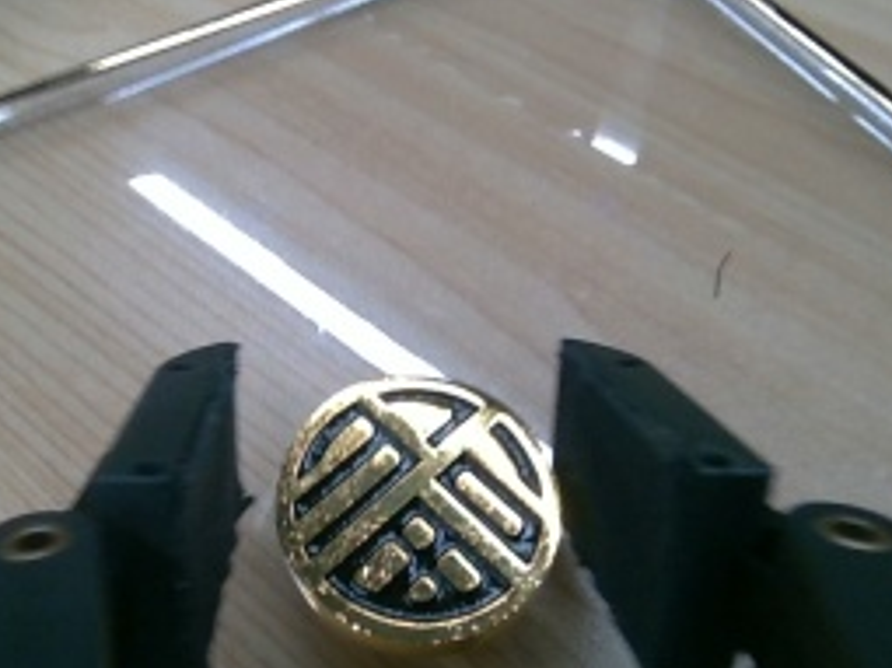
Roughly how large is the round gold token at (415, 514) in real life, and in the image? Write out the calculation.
Real span ~ 3.4 cm
Opposite edges: (278, 514), (557, 514)
Apparent span = 557 - 278 = 279 px
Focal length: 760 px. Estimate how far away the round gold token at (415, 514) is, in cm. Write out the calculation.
Depth = focal length * real span / apparent span = 760 * 3.4 / 279 = 9.3 cm
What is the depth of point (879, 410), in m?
0.122
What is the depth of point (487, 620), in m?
0.088
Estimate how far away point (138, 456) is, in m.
0.069
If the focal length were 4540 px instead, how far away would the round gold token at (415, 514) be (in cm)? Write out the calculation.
Depth = focal length * real span / apparent span = 4540 * 3.4 / 279 = 55.3 cm
